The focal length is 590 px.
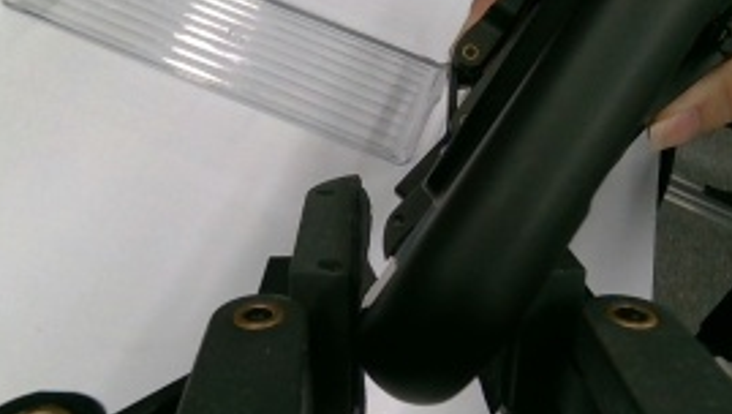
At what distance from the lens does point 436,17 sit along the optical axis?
416 millimetres

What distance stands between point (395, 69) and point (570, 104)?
31.0 cm

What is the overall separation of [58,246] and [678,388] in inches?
10.39

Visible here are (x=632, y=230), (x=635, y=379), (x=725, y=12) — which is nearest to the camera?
(x=635, y=379)

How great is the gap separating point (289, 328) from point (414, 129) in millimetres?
283

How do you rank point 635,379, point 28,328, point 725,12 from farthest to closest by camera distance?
point 28,328, point 725,12, point 635,379

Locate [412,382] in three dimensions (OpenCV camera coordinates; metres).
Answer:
(0.007, 0.025, 0.082)

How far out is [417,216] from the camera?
0.170m

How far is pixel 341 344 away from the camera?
83 mm

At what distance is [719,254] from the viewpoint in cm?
125.2

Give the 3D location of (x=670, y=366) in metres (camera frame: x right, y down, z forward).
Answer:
(0.035, 0.018, 0.067)

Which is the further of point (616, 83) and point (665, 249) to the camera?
point (665, 249)

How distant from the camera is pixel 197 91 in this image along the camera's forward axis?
333 mm

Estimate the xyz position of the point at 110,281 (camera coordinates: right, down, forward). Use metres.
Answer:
(-0.112, 0.033, 0.259)

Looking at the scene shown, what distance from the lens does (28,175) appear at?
28.2 centimetres

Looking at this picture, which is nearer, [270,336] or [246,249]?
[270,336]

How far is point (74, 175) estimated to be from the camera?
28.7 cm

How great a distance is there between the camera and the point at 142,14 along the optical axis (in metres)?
0.357

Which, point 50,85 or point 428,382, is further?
point 50,85

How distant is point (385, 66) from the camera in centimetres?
37.5

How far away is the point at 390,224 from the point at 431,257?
0.100 meters

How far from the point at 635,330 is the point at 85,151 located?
284 millimetres

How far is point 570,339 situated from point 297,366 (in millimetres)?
40
